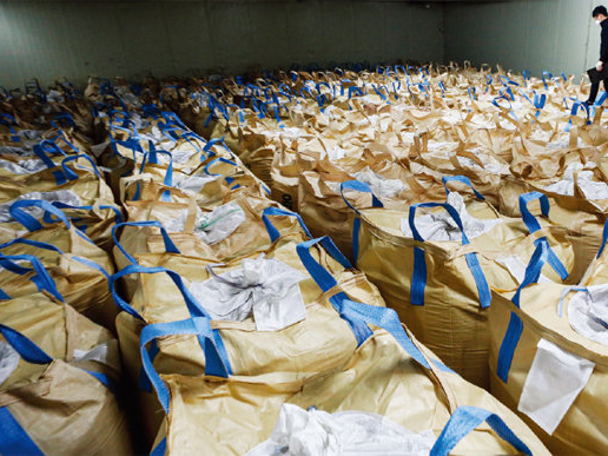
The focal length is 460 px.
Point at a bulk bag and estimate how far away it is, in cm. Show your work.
Location: (237, 326)
Edges: (117, 319), (381, 298)
Size in the image = √((381 - 117)² + (319 - 298)²) = 265 px
True size ≈ 116.0 cm
Depth = focal length × true size / size in the image = 460 × 116.0 / 265 = 201.4 cm
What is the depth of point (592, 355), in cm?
155.2
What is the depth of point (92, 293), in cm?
251.2
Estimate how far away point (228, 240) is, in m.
2.730
